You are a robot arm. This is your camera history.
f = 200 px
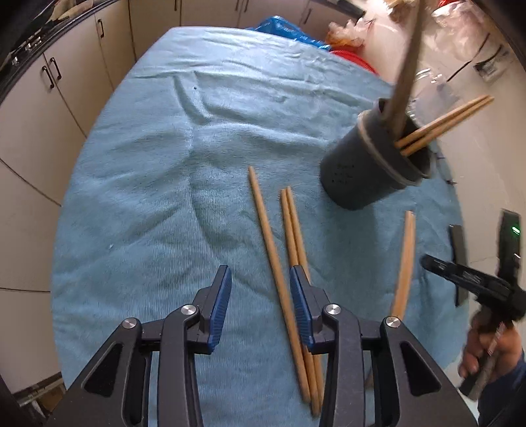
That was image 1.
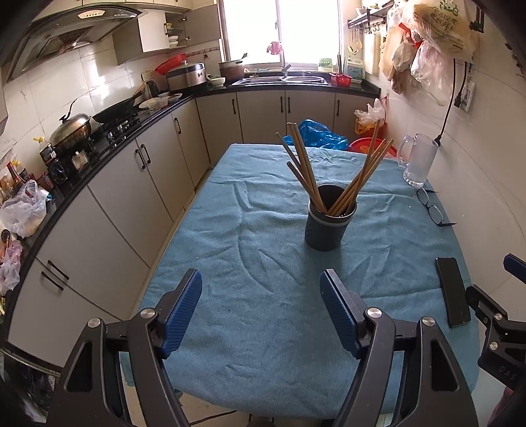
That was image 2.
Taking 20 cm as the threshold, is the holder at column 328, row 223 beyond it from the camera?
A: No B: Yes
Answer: B
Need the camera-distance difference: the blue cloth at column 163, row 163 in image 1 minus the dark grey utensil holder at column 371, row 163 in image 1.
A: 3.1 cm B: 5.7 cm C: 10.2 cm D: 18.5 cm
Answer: A
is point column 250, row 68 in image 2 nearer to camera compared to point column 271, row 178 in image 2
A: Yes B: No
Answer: B
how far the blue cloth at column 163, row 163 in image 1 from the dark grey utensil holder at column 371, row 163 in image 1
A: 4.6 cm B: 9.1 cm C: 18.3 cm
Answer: C
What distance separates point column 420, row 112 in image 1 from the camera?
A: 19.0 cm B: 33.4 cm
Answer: B
